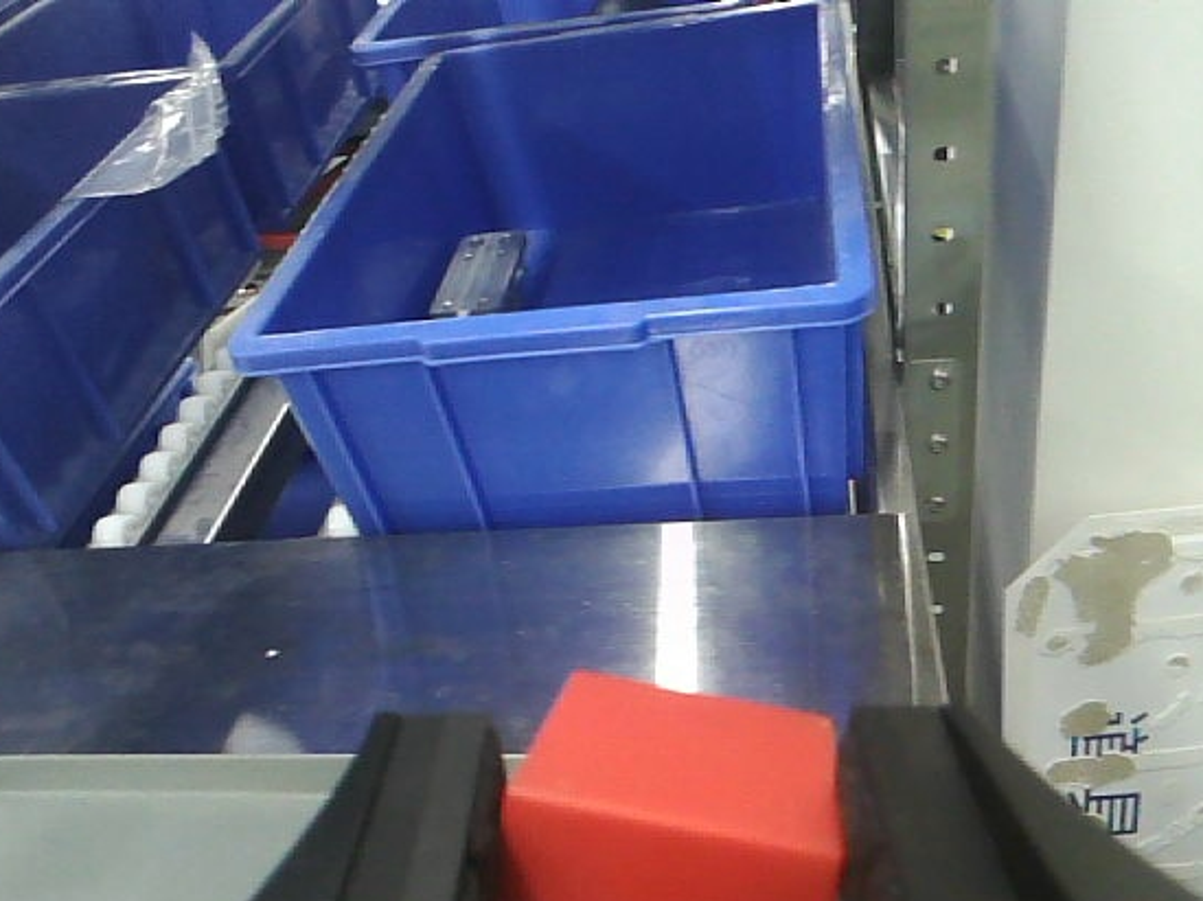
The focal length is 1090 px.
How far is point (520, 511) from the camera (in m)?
0.650
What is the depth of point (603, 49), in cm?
89.4
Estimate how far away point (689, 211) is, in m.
0.968
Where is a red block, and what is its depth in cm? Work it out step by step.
Location: (669, 842)
Opposite edges: (507, 860), (840, 882)
Span in the image = √((840 − 507)² + (882 − 860)²) = 334 px
Actual span ≈ 3.1 cm
Distance from the camera = focal length × actual span / span in the image = 1090 × 3.1 / 334 = 10.1 cm
